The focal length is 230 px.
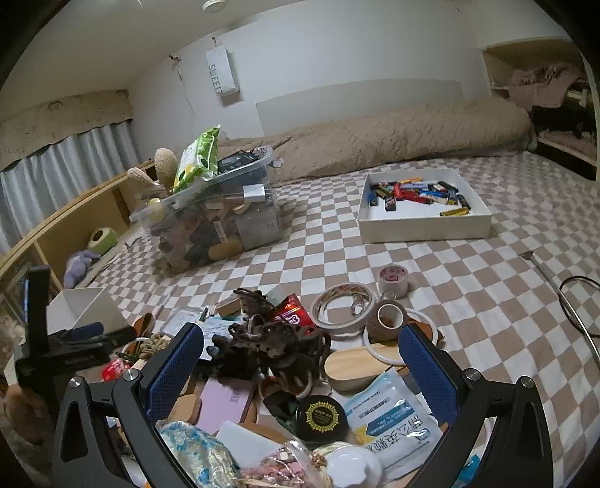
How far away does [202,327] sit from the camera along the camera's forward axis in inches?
11.62

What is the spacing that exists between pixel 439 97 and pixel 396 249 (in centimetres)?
113.6

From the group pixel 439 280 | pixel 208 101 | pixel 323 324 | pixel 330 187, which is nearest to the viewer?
pixel 323 324

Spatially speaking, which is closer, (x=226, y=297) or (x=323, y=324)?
(x=323, y=324)

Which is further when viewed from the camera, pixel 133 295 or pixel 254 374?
pixel 133 295

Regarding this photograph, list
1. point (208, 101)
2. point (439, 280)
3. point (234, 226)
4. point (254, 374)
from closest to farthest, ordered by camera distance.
point (254, 374) < point (439, 280) < point (234, 226) < point (208, 101)

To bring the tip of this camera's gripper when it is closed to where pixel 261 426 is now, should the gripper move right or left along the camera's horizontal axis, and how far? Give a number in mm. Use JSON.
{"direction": "left", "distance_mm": 39}

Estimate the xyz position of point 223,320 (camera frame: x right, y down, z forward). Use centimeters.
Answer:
(-11.4, 8.9, 31.2)

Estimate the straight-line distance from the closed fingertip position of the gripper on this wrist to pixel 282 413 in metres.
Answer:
0.129

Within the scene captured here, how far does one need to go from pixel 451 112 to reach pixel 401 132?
12.61 inches

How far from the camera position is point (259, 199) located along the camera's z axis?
49.1cm

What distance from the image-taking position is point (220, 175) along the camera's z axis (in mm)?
422

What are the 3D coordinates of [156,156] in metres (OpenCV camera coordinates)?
(-0.346, -0.242, 0.433)

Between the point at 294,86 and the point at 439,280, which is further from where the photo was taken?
the point at 294,86

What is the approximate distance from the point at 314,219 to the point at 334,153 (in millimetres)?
429

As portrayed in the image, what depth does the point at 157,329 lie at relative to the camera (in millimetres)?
373

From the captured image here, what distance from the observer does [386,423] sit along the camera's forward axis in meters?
0.150

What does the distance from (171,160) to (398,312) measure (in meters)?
0.575

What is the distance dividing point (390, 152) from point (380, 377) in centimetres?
83.7

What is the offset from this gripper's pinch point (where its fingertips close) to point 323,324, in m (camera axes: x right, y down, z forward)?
(0.025, 0.045, 0.148)

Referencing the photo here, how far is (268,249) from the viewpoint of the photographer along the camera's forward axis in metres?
0.520

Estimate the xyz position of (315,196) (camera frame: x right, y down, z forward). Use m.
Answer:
(0.042, -0.197, 0.716)

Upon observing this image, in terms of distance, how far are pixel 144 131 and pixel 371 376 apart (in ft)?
5.611

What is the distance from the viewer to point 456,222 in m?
0.347

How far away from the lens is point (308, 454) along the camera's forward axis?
0.140m

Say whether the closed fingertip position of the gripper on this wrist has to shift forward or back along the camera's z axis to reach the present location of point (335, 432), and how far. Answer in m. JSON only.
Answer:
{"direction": "forward", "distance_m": 0.031}

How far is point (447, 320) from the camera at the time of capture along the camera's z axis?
239 millimetres
